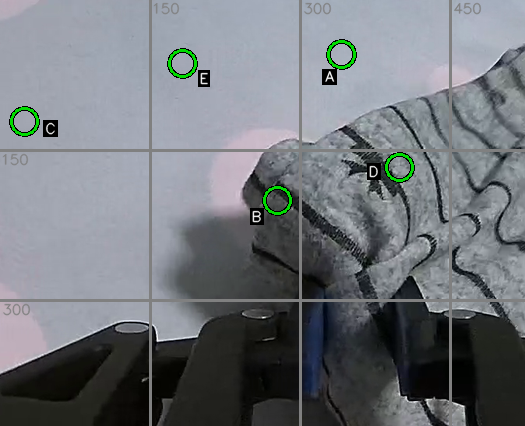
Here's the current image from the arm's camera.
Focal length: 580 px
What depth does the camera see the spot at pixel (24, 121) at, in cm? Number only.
21.1
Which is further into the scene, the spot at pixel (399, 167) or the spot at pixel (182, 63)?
spot at pixel (182, 63)
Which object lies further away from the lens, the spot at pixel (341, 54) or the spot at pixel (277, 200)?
spot at pixel (341, 54)
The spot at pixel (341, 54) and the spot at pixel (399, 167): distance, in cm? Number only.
17.9
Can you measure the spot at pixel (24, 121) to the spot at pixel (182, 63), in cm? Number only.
8.3
